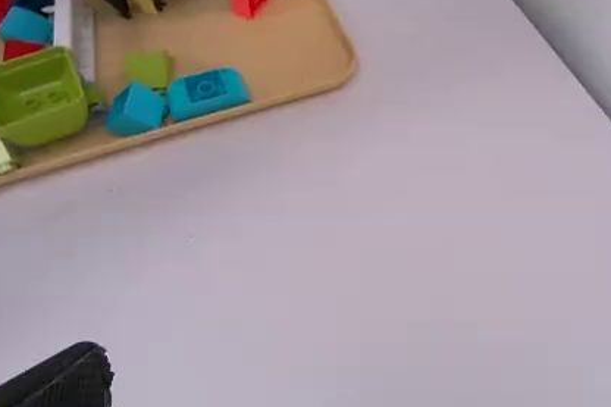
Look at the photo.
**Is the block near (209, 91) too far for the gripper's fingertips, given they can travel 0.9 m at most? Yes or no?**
no

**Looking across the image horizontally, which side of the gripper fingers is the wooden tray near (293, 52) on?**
left

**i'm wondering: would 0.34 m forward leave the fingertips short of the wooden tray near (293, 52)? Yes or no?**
yes

